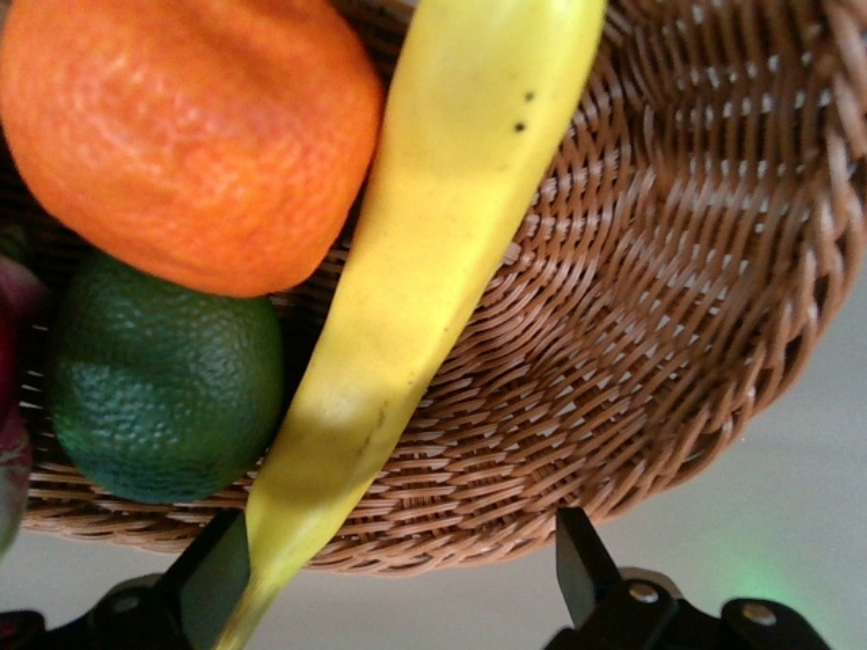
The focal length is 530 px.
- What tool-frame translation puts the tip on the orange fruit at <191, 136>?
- 32 millimetres left / 100 millimetres up / 63 millimetres back.
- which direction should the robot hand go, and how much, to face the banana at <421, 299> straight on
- 7 millimetres right / 70 millimetres up.
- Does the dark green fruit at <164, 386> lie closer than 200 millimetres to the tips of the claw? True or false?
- True.
